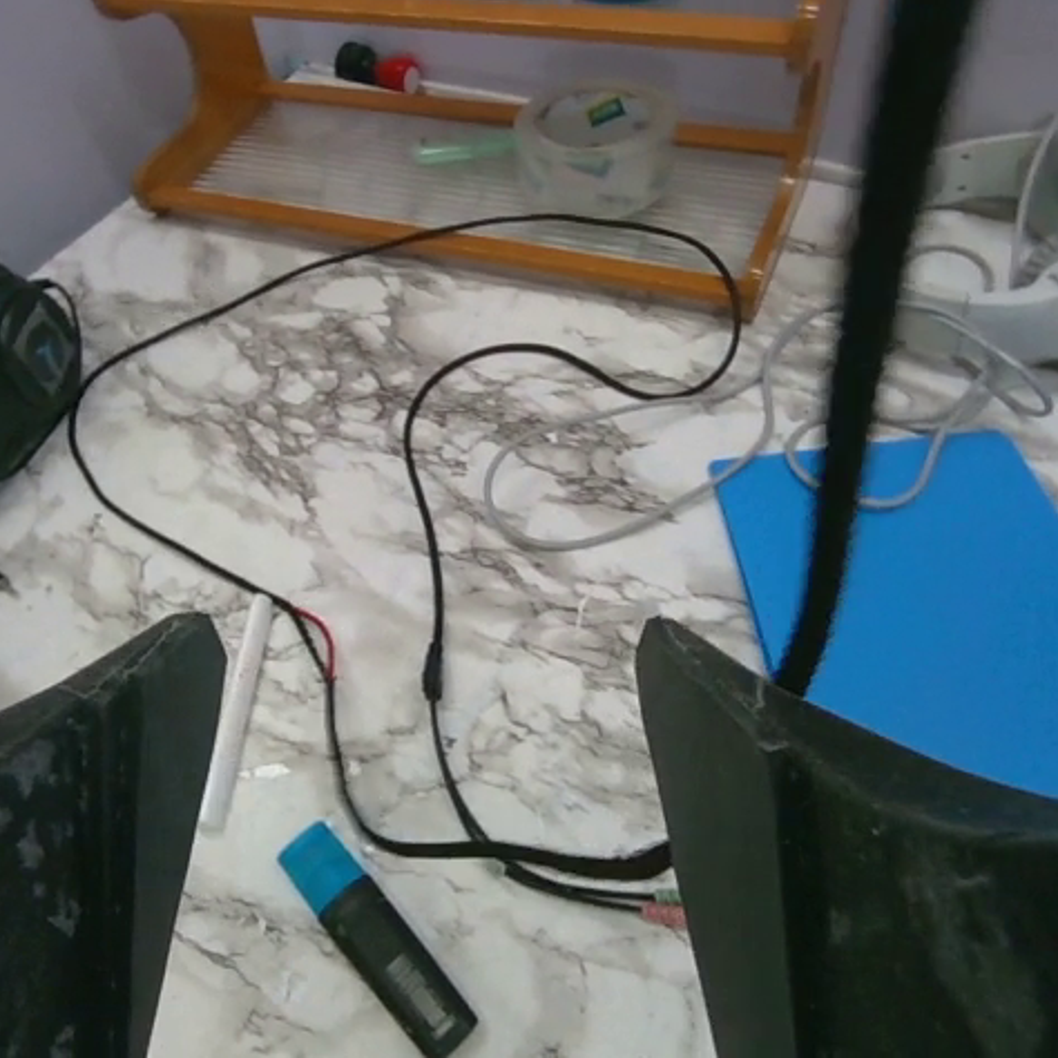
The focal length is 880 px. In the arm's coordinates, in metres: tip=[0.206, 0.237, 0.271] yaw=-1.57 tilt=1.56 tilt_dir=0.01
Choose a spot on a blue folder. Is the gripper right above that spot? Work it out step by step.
Blue folder: pixel (983, 650)
Spot straight below the gripper: (540, 983)
Offset right in the image ≈ 0.207 m
Offset up in the image ≈ 0.123 m
Image right, in the arm's axes = (cos(yaw), sin(yaw)) = (cos(-1.57), sin(-1.57)) = (0.001, -1.000)
Image up, in the arm's axes = (-sin(yaw), cos(yaw)) = (1.000, 0.001)
Move = offset right × image right + offset up × image up = 0.207 × (0.001, -1.000) + 0.123 × (1.000, 0.001) = (0.123, -0.207) m
New position = tip + move = (0.206, 0.237) + (0.123, -0.207) = (0.329, 0.030) m
Distance to move = √(0.123² + (-0.207)²) = 0.241 m
Lined up (within 0.02 m)? 0.241 ≥ 0.02, so no
